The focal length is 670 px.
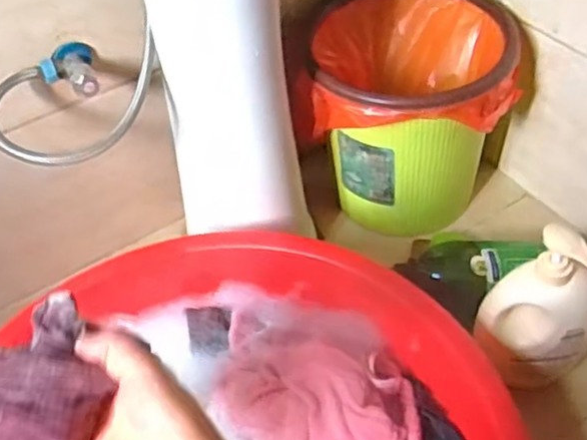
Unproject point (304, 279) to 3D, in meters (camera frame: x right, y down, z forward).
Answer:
(0.013, 0.071, 0.819)

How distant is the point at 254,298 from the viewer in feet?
2.66

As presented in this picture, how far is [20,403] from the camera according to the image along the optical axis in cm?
37.9

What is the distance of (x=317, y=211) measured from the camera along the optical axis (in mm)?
1048

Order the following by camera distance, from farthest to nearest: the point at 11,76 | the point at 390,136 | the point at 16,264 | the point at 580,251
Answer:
1. the point at 16,264
2. the point at 390,136
3. the point at 11,76
4. the point at 580,251

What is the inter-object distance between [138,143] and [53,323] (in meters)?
0.52

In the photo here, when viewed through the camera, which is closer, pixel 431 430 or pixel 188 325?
pixel 431 430

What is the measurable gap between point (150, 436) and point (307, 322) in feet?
1.48

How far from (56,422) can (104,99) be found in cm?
55.3

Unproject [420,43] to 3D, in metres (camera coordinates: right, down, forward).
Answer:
(0.186, -0.259, 0.972)

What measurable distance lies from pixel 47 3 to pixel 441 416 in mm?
617

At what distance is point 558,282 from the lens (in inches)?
27.67

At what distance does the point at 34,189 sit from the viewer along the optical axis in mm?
875

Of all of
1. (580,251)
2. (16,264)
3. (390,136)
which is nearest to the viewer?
(580,251)

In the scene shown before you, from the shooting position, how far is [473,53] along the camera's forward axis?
90.4 centimetres

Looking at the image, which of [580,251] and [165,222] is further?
[165,222]

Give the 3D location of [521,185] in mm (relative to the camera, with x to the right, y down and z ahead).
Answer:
(353, -53, 1041)

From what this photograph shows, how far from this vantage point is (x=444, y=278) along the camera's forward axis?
2.774 feet

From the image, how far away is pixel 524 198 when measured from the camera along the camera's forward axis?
102.7 centimetres

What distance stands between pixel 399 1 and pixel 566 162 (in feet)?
1.07

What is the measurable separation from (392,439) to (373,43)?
1.833 feet

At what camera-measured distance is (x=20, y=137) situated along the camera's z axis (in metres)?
0.79

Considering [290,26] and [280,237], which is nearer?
[280,237]
